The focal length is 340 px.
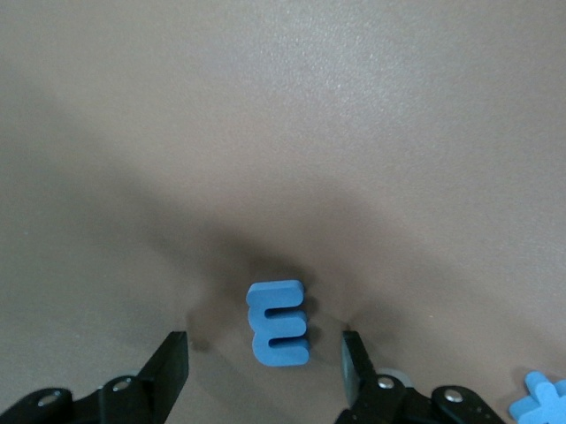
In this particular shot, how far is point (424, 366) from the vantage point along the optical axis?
15.5 cm

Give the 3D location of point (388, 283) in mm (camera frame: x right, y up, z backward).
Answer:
(45, -30, -148)

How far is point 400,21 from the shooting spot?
129 mm

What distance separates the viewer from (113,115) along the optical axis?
0.139 meters

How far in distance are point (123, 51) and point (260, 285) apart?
11.0cm

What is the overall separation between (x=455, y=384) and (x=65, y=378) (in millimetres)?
185

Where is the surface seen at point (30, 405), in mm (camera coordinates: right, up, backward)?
(-74, -55, -99)

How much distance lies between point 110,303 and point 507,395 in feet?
0.612

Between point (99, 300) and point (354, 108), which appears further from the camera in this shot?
point (99, 300)

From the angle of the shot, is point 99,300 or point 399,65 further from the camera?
point 99,300

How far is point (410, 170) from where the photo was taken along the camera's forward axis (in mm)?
139

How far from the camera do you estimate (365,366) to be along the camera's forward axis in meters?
0.123

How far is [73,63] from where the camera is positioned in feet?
0.446

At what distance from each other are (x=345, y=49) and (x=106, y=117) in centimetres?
10.0

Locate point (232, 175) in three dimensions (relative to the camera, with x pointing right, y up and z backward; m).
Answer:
(-0.022, 0.017, -0.142)

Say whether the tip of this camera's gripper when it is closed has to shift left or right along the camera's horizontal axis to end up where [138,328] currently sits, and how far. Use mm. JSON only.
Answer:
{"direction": "left", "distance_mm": 58}

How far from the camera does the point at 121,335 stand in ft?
0.519

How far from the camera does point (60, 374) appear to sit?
0.164 meters

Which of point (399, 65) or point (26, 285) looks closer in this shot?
point (399, 65)

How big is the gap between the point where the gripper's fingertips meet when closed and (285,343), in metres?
0.016

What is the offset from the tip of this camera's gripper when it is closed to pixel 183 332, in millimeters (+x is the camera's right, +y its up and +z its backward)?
(-35, 10, 12)

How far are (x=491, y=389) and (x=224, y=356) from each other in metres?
0.124

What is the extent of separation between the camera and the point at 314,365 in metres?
0.157

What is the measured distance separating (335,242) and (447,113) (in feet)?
0.223
